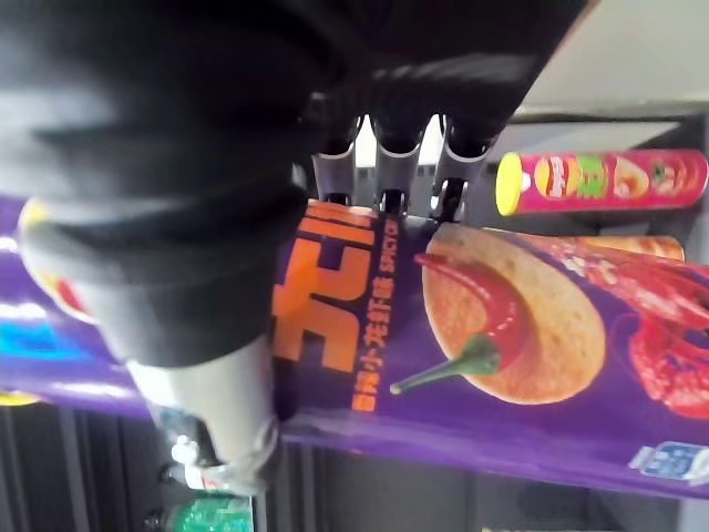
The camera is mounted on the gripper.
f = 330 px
Point (336, 21) and point (564, 336): which is further from the camera? Answer: I think point (564, 336).
How far away from the viewer does point (367, 343) sit? Answer: Roughly 8.8 cm.
the depth at point (482, 454)? Answer: Somewhere near 8.8 cm.
From this vantage point, how far off is point (346, 296)? Answer: Maybe 9.1 cm.
What depth would a depth sensor at the camera report for point (671, 439)? Answer: Roughly 8.4 cm.
Tell me how far it is between point (336, 21) and point (482, 454). Answer: Around 9.9 cm.
What's the z-distance of point (349, 340) from the camera? Answer: 8.8 cm, roughly.
